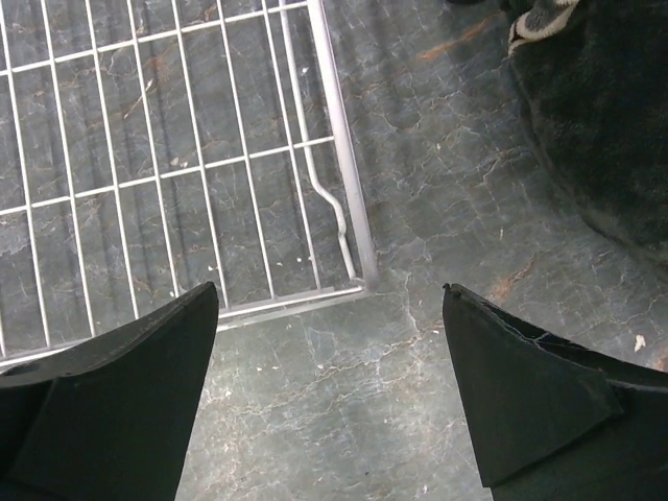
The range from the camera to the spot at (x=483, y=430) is 4 inches.
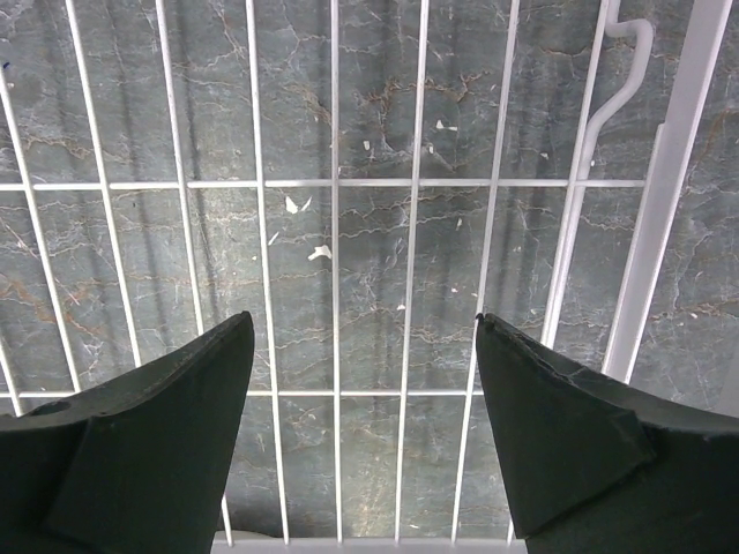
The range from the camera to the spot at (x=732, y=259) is 8 inches.
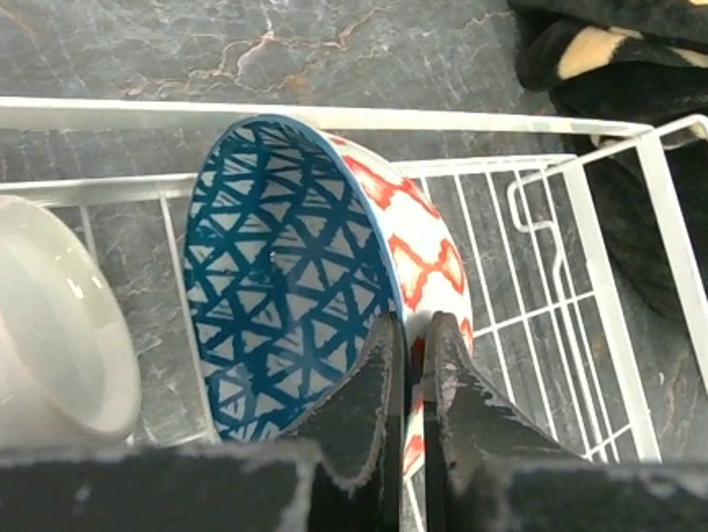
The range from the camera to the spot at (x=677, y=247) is 13 inches.
